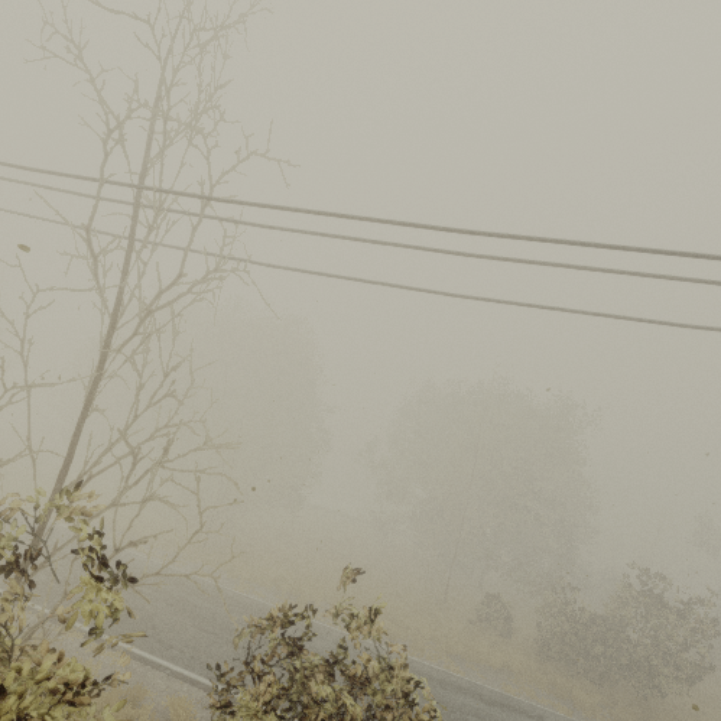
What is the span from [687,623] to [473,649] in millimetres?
9254

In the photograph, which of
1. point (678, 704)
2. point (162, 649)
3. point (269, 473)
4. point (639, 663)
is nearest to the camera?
point (162, 649)

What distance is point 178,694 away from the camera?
1209 cm

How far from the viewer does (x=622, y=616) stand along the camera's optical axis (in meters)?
20.5

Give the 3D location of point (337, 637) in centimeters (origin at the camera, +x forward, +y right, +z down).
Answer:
(1799, -90, 1097)

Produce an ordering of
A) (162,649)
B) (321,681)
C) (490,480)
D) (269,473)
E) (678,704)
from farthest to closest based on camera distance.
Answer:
(269,473) → (490,480) → (678,704) → (162,649) → (321,681)

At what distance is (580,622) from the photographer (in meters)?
21.4

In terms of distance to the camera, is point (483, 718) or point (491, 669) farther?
point (491, 669)

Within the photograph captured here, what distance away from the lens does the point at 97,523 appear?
25.7 m

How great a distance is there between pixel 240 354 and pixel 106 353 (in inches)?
1110

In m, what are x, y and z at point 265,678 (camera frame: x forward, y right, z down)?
(5.52, -1.14, 3.84)

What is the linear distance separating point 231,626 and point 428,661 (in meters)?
8.24

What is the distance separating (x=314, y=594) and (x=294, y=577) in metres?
3.34

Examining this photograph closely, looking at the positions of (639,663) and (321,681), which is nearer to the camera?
(321,681)

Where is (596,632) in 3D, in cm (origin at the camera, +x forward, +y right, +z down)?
(2128, 1117, 1293)

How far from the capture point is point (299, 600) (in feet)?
69.6

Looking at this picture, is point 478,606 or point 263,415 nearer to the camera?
point 478,606

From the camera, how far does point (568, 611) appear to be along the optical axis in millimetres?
20917

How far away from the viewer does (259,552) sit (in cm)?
2775

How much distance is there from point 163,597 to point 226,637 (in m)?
3.47
